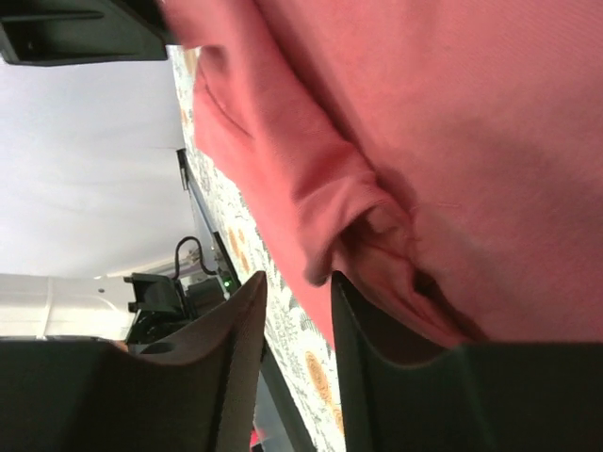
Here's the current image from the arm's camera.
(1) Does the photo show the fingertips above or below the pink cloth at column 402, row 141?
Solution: below
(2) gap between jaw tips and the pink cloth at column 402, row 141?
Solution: 6.7 cm
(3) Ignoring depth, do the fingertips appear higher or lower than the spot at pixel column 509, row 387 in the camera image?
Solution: higher
